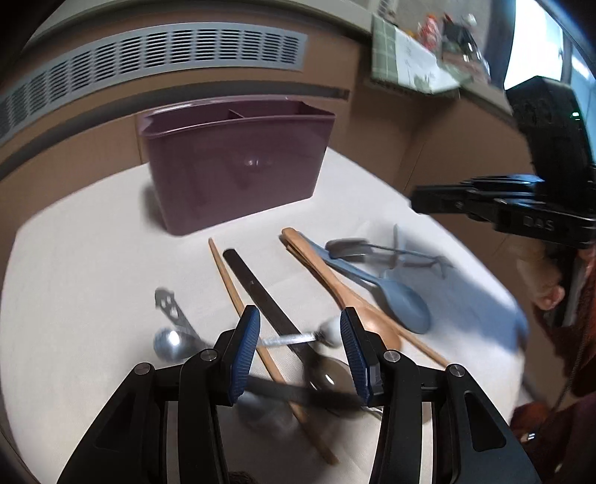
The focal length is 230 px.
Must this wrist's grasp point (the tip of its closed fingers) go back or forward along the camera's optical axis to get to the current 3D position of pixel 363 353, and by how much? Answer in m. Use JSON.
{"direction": "back", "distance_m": 0.052}

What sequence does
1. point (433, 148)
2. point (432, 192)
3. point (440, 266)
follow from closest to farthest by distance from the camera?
1. point (432, 192)
2. point (440, 266)
3. point (433, 148)

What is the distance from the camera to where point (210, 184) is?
0.18 metres

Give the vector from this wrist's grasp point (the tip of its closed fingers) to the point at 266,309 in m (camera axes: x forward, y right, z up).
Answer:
(0.035, -0.023, -0.008)

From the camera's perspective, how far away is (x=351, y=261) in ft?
0.71

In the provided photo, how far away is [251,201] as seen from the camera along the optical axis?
22.4 centimetres

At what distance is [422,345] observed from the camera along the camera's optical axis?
0.16m

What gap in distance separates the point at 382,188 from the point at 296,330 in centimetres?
27.1

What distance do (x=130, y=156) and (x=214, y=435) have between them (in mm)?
375

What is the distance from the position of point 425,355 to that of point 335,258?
12.0 centimetres

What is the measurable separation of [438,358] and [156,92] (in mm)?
460

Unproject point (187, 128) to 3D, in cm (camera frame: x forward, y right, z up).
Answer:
(13.2, -8.0, 8.8)

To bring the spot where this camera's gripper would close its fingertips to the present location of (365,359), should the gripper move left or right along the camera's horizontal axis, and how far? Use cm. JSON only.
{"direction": "right", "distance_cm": 2.5}

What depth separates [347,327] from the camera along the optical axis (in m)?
0.10

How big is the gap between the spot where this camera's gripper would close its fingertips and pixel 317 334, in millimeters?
40

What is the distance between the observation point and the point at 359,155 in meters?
0.61

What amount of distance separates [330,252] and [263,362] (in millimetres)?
118

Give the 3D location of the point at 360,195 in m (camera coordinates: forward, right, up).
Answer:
(0.306, 0.086, 0.079)

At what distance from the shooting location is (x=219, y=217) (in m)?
0.21

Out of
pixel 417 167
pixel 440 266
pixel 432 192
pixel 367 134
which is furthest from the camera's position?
pixel 417 167

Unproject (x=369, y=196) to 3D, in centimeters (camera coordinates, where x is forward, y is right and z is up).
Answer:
(31.1, 10.1, 7.9)

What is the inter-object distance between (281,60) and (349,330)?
419mm

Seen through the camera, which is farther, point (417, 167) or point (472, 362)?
point (417, 167)

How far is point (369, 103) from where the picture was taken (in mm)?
485

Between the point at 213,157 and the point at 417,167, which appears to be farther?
the point at 417,167

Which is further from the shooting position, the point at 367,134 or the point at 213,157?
the point at 367,134

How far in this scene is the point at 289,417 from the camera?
115mm
